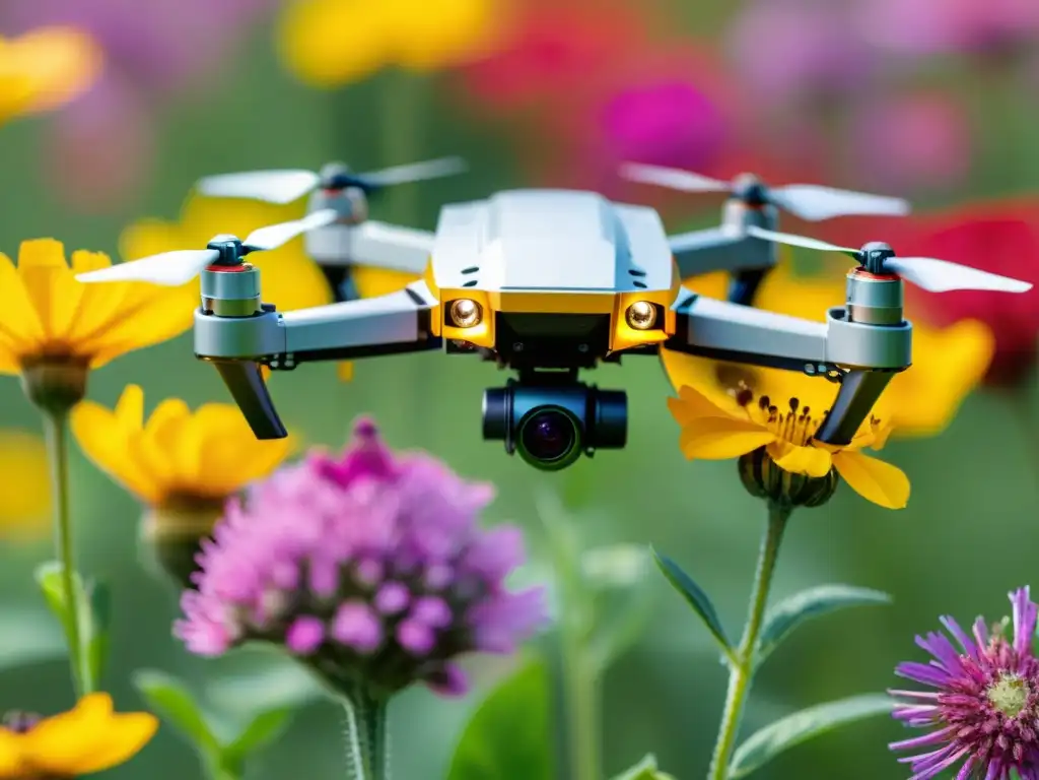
Judging from the image, the drone camera at (555, 421) is about 3.0 centimetres long.
Comparing the drone at (550, 313) and the drone propeller at (774, 196), the one that measures more along its longest axis is the drone.
Between the drone camera at (555, 421) and the drone propeller at (774, 196), the nearer to the camera turns out to be the drone camera.
The true width of the purple clustered flower at (361, 570) is 7.3 centimetres.
Edge to edge, the camera lens at (549, 437) spans 1.3 centimetres.
The drone camera at (555, 421) lies at a distance from the camera lens at (549, 437) of about 0.4 centimetres.
